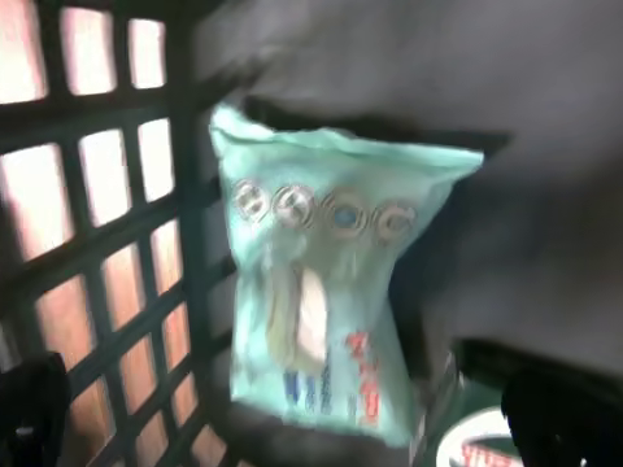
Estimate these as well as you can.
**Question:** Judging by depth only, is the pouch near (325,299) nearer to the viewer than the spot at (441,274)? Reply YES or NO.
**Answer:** YES

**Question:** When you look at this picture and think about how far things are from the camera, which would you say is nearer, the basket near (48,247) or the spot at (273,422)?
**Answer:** the basket near (48,247)

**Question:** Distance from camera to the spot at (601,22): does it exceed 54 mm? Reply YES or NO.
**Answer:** YES

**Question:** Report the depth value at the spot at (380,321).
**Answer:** around 134 mm

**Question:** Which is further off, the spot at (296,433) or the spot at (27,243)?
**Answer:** the spot at (296,433)

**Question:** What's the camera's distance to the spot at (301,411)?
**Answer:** around 157 mm

